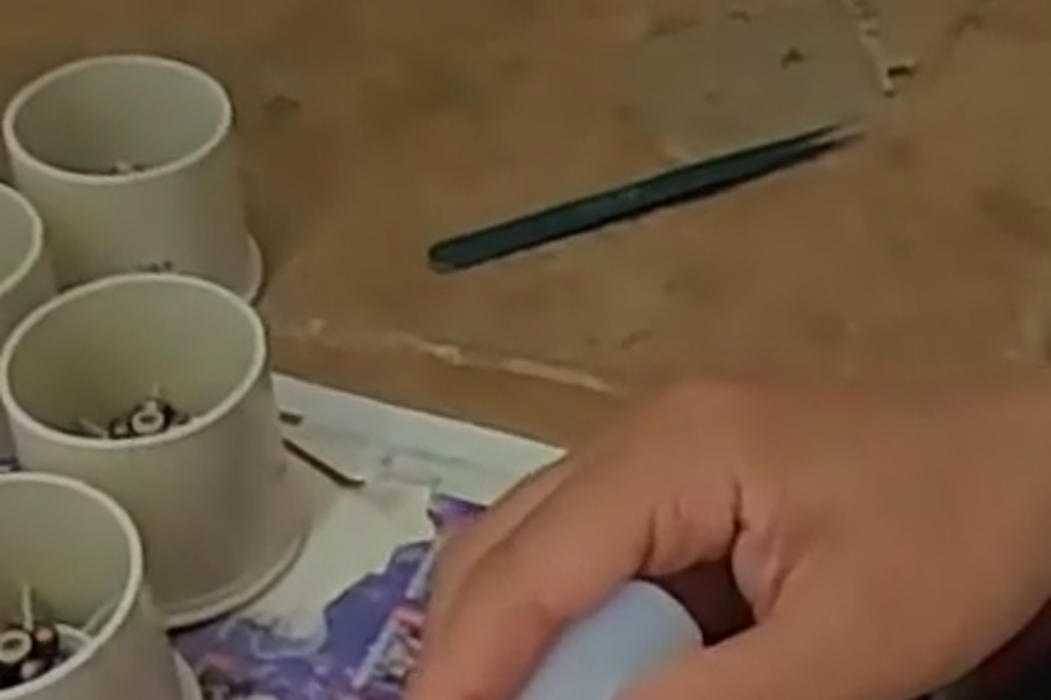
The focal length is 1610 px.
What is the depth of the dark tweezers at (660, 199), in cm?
43.5
